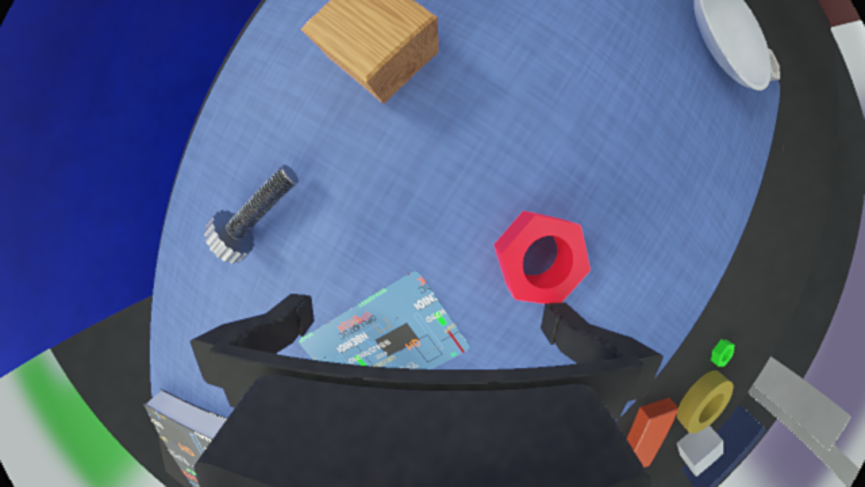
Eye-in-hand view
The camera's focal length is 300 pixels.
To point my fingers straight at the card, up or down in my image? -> Down.
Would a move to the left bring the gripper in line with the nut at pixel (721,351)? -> No.
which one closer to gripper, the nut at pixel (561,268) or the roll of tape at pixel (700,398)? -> The nut.
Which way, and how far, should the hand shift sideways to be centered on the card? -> 2 cm to the left.
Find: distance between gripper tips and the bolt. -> About 10 cm.
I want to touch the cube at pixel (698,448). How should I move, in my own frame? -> 25 cm to the right, then 16 cm down, then 1 cm back.
